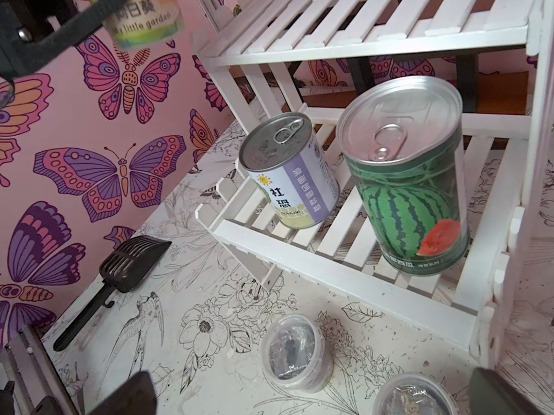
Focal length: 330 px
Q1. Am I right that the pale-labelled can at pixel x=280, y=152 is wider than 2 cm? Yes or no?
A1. Yes

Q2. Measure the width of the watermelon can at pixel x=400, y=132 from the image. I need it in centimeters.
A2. 6.5

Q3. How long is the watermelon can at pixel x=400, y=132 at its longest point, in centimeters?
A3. 13.3

